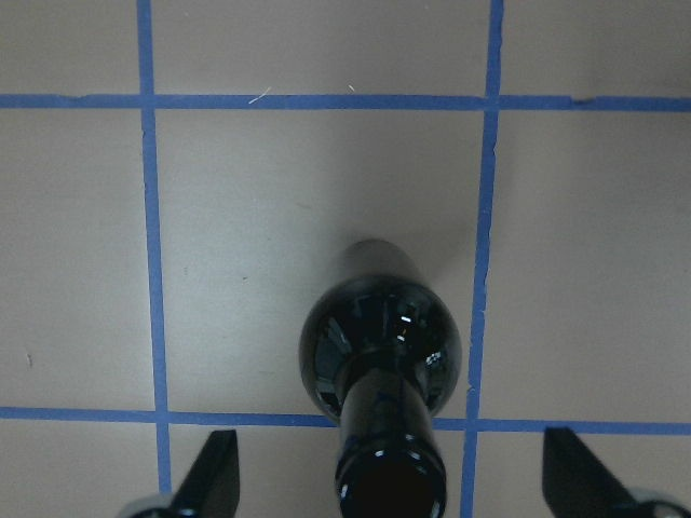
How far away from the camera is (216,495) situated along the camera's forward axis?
0.124 m

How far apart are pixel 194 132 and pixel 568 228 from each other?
10.85 inches

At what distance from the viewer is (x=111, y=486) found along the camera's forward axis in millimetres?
405

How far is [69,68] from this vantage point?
35.1 centimetres

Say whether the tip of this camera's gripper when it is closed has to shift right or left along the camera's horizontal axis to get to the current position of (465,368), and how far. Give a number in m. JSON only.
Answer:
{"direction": "right", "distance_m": 0.076}

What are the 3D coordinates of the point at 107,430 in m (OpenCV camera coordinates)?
(-0.193, 0.137, 0.397)

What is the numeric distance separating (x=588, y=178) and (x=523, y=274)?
3.20 inches

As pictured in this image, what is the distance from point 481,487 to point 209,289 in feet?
0.860

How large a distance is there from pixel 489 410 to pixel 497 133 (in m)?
0.207

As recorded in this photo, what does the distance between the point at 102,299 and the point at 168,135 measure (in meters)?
0.135

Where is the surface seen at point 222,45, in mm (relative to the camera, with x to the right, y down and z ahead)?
(-88, -147, 345)

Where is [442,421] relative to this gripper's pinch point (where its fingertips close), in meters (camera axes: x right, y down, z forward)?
(0.059, 0.068, 0.225)

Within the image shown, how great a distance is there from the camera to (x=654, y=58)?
33.7cm

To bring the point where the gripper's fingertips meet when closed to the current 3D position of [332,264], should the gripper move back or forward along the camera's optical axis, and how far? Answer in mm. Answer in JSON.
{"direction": "forward", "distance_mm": 208}

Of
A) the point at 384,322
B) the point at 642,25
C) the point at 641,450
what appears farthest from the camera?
the point at 641,450

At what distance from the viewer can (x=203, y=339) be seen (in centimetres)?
38.1

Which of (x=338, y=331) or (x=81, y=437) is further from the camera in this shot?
(x=81, y=437)

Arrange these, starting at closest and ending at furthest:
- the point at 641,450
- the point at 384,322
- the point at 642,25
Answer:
the point at 384,322 < the point at 642,25 < the point at 641,450

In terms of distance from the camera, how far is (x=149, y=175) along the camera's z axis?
362 millimetres

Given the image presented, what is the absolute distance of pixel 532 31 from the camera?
1.105ft

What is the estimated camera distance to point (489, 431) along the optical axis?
0.386 m

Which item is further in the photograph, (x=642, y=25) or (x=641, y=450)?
(x=641, y=450)

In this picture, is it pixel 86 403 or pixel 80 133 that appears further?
pixel 86 403

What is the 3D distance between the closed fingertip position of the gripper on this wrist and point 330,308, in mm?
72

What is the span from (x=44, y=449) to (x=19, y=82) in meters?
0.285

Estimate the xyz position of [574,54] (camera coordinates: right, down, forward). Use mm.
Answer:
(153, -138, 338)

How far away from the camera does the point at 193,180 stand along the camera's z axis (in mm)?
361
